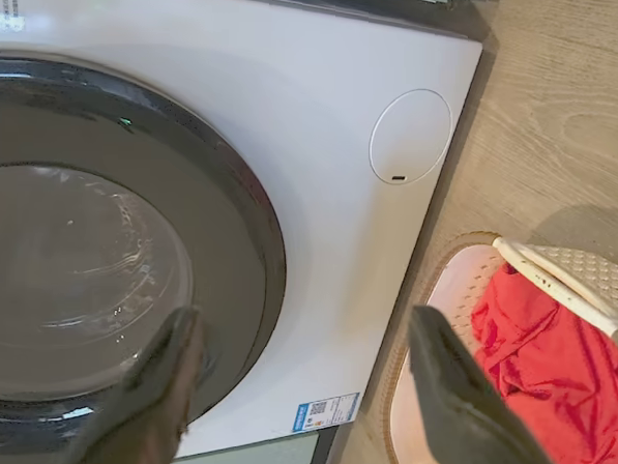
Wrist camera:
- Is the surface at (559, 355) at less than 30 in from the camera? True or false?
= True.
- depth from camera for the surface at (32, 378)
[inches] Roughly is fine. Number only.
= 23
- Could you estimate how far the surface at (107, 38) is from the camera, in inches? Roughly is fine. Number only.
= 17
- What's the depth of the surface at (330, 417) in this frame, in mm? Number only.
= 819
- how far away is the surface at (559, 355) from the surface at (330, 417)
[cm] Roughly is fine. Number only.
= 46
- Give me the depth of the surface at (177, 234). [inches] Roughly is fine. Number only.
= 21
